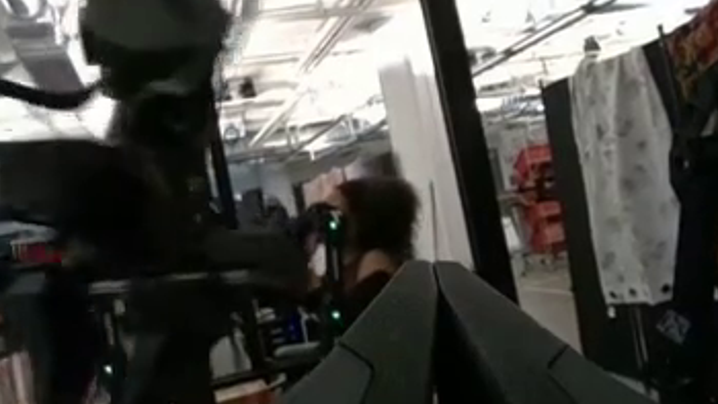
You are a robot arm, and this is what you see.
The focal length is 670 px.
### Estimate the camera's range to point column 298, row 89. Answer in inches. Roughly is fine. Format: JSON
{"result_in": 218}

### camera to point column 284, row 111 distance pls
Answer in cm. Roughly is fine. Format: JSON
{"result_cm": 551}

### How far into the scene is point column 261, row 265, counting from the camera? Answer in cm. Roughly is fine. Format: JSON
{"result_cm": 30}

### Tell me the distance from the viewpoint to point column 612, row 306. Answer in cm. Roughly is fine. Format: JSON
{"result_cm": 328}

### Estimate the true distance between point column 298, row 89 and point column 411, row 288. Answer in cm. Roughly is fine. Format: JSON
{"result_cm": 555}

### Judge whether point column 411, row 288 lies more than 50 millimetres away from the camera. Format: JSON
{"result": true}

